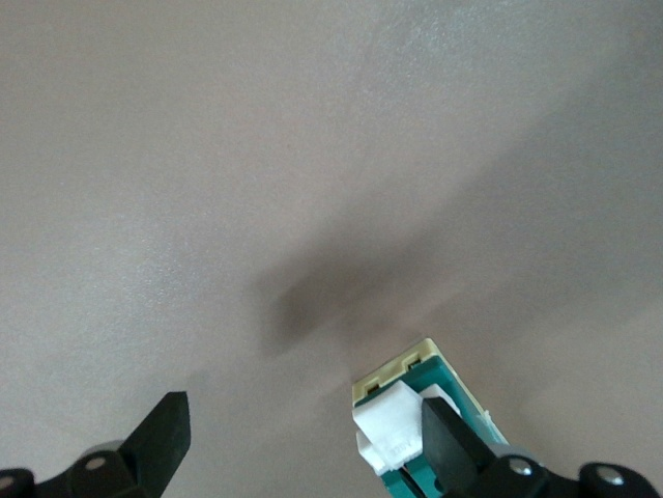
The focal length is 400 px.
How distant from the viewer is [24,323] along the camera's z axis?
0.190 meters

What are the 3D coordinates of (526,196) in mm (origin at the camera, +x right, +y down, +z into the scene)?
(80, -22, 165)

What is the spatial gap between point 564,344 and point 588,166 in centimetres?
7.8

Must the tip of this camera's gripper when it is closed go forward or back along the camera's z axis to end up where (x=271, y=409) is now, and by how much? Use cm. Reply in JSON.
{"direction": "forward", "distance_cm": 2.9}

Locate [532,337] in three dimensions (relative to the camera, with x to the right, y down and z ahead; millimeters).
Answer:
(89, 39, 178)

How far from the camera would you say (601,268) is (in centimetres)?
17.0

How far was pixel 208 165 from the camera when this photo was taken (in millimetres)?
169

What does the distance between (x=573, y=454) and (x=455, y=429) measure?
0.375 ft

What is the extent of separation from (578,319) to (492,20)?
0.424 ft

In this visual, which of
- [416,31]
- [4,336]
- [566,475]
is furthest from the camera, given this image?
[4,336]

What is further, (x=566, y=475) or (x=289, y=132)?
(x=289, y=132)

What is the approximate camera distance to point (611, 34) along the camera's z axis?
0.151 meters

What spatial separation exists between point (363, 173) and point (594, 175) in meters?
0.094

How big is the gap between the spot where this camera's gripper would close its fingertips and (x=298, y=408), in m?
0.033

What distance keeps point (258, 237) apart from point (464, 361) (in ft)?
0.355

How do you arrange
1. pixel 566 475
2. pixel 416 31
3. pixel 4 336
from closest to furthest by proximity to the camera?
pixel 566 475
pixel 416 31
pixel 4 336

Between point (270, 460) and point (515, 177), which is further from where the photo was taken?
point (270, 460)

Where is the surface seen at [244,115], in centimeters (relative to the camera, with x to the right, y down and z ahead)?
(-3.7, -5.5, 16.4)

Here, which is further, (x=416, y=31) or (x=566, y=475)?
(x=416, y=31)

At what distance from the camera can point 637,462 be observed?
0.189 m

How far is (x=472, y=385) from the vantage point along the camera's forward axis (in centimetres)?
18.4

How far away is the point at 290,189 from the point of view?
169mm

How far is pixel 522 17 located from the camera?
151mm

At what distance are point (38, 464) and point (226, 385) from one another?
0.114 meters

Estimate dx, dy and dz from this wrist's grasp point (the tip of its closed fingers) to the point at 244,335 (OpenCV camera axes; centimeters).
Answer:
(-3.0, -2.1, 2.1)

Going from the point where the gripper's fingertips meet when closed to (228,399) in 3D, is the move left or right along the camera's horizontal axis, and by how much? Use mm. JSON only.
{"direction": "left", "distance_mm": 40}

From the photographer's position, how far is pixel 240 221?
6.83 inches
